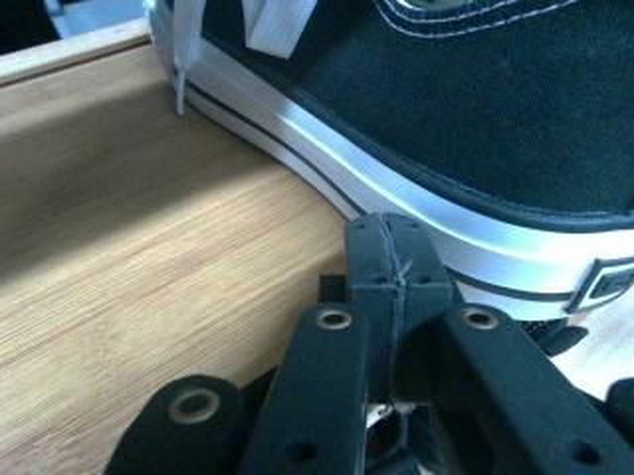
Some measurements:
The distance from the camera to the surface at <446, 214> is 3.5 inches.
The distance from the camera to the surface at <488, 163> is 3.4 inches.
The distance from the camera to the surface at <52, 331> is 4.5 inches.
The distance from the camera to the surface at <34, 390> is 4.1 inches.
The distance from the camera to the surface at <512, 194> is 3.3 inches.
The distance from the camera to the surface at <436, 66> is 3.5 inches.
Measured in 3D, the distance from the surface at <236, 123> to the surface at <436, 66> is 3.5 inches.
